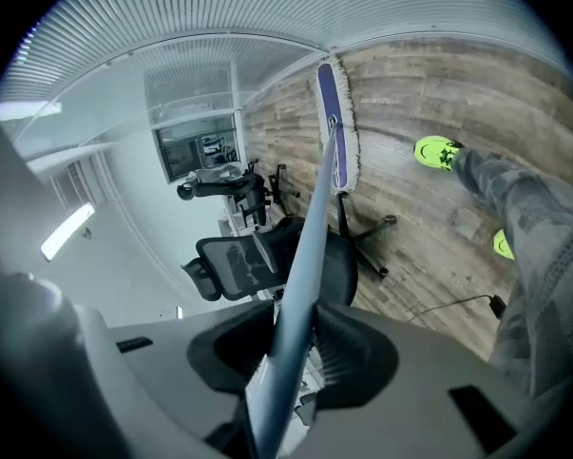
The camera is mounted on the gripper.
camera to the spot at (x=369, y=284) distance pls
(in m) Roughly 1.119m.
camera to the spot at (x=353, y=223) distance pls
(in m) Roughly 1.099m.
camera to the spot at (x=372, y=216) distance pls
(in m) Roughly 0.906m.
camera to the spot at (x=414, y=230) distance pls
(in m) Roughly 0.652m.
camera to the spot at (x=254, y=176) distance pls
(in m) Roughly 1.587m.
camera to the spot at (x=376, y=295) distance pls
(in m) Roughly 1.061m.
